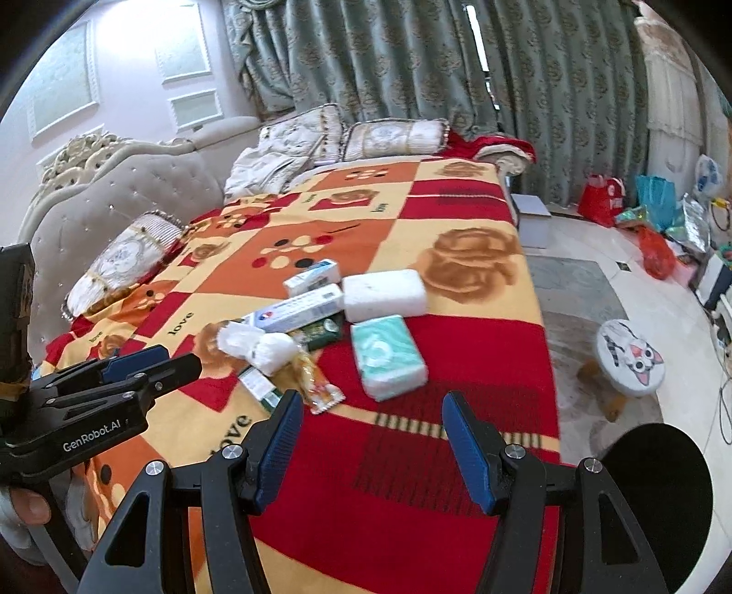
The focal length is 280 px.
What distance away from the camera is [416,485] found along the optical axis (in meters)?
0.18

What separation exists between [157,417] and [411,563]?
0.31 m

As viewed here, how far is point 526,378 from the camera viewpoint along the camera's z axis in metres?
0.22

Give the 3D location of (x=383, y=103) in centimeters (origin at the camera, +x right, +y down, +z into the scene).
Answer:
(9.7, -140.5, 138.6)

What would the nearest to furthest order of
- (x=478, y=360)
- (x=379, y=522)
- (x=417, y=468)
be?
(x=379, y=522), (x=417, y=468), (x=478, y=360)

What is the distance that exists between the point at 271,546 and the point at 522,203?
156.8cm

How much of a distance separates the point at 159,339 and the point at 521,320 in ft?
1.70

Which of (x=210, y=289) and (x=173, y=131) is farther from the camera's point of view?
(x=173, y=131)

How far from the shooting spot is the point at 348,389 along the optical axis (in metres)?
0.25

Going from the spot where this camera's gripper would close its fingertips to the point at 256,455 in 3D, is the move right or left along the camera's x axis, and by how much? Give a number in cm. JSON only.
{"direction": "left", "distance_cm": 3.5}

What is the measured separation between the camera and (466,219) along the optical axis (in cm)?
46.1

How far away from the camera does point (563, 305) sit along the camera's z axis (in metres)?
0.89

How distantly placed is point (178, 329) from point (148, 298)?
50.7 cm

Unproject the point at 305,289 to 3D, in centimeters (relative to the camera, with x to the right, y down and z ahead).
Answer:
(-7.8, -4.5, 34.8)

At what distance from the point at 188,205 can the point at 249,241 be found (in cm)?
99.7

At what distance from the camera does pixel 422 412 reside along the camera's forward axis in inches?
8.69

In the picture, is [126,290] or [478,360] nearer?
[478,360]

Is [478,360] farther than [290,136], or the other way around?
[290,136]

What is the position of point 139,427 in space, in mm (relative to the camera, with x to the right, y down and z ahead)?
(-104, 47, 91)

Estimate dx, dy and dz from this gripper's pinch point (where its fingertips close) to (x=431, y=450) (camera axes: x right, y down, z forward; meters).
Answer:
(0.047, 0.058, 0.066)

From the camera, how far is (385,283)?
30.3 cm

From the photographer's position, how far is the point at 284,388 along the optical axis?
0.857ft

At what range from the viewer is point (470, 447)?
8.1cm

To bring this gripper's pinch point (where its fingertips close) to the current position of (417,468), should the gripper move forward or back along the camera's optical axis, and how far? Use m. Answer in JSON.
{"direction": "forward", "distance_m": 0.058}

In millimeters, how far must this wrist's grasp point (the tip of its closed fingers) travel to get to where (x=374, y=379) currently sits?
99

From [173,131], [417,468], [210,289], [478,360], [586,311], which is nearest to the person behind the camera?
[417,468]

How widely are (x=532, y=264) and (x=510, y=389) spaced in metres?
1.13
